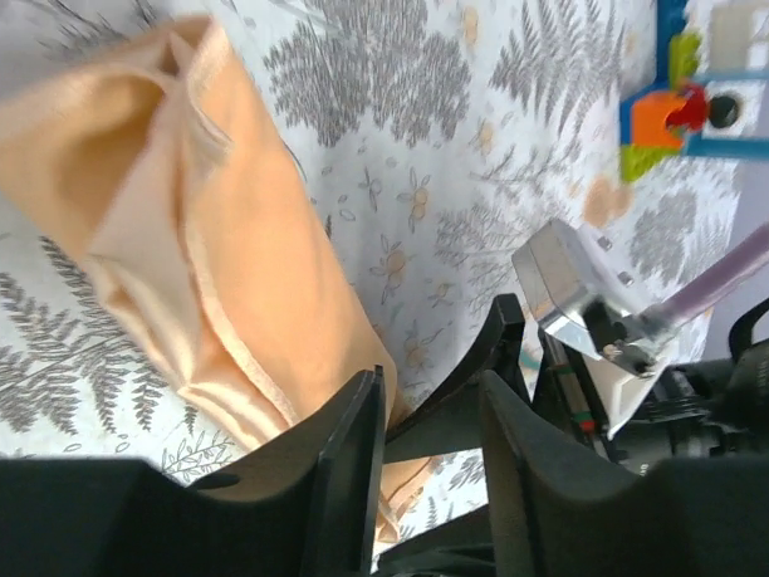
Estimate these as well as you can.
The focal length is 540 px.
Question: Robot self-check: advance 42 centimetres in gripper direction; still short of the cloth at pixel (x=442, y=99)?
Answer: No.

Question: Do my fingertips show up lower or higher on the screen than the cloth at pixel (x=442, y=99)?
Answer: Lower.

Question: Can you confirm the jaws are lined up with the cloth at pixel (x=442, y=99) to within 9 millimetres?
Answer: No.

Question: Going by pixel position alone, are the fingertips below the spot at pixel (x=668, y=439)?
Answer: No.

